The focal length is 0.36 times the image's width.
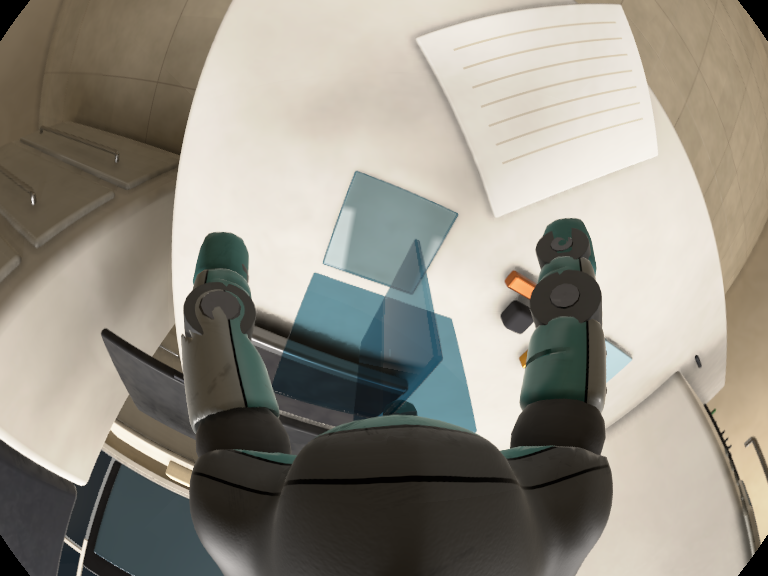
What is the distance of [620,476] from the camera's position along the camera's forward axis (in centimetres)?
39.7

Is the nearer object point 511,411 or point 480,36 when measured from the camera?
point 480,36

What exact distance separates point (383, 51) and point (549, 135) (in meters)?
0.134

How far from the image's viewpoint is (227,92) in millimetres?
146

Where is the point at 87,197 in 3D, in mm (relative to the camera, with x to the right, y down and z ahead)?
(-782, -239, 388)

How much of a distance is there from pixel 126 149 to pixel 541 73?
1247mm

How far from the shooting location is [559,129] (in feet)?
0.506

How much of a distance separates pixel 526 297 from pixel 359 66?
0.240 m

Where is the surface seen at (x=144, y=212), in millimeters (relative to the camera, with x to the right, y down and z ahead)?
(-687, -217, 556)

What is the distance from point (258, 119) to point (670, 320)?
0.612 metres

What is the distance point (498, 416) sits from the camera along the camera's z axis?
1.308 feet

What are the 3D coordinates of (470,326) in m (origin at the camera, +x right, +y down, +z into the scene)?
(0.090, 0.040, 0.276)

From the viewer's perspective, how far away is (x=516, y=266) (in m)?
0.232

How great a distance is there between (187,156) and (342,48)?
15.2 cm

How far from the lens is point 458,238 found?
219mm

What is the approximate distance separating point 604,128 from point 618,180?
0.055 metres

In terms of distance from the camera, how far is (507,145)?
6.58 inches

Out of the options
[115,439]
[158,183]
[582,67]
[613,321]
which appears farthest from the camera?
[115,439]

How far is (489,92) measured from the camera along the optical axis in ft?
0.478

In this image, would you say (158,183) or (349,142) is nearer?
(349,142)

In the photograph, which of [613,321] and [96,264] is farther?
[96,264]

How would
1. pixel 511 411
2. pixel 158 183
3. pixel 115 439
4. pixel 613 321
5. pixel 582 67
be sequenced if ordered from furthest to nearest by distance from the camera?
pixel 115 439, pixel 158 183, pixel 511 411, pixel 613 321, pixel 582 67

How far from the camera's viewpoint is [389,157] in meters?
0.182
